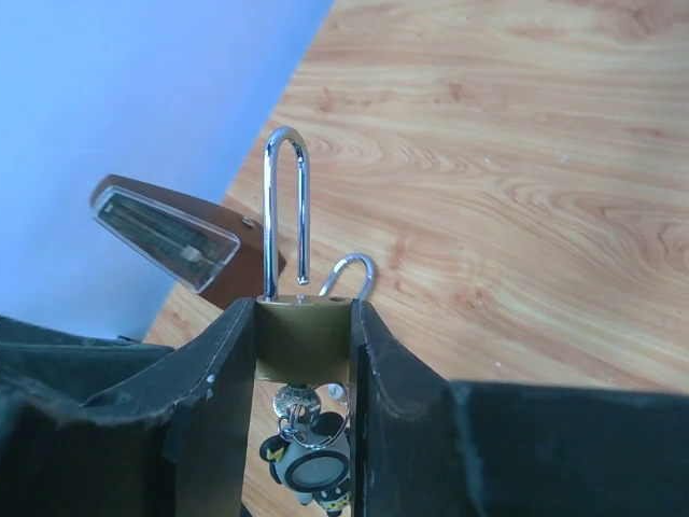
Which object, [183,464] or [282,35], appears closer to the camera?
[183,464]

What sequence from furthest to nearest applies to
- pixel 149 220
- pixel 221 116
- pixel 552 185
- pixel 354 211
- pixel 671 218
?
pixel 221 116 > pixel 354 211 > pixel 149 220 > pixel 552 185 > pixel 671 218

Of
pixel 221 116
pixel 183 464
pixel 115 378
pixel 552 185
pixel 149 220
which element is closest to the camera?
pixel 183 464

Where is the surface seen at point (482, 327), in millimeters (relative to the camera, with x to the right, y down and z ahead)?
(109, 55, 373)

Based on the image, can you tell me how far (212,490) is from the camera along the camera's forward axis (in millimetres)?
90

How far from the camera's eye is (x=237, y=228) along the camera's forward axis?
0.52 m

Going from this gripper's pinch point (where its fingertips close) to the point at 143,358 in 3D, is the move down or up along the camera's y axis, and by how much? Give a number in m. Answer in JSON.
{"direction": "down", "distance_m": 0.024}

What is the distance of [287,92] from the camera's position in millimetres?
663

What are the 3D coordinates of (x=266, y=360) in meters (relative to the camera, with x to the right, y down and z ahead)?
(-0.024, 0.031, 0.141)

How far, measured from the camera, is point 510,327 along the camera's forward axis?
0.36 metres

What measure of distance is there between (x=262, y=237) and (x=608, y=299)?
1.187ft

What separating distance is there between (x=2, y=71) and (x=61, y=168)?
0.12 metres

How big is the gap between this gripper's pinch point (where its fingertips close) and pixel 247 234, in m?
0.38

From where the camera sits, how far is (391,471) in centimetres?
5.6

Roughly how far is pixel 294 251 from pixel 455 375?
0.24m

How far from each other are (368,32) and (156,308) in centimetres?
50.7

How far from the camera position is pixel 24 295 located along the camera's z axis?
57.2cm

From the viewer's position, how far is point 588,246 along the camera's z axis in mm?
351

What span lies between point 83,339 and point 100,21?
20.05 inches

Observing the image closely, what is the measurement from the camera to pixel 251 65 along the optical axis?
0.68 m

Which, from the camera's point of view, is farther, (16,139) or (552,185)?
(16,139)

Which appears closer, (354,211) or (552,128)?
(552,128)

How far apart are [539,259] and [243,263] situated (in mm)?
293

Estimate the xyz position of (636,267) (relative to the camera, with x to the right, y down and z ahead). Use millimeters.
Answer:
(200, 6, 328)

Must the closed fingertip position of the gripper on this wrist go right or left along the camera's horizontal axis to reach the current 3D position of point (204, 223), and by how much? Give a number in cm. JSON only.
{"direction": "left", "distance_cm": 13.1}

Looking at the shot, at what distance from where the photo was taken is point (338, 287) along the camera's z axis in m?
0.47

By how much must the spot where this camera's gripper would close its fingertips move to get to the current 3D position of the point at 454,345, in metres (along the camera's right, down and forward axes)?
(0.104, 0.053, 0.233)
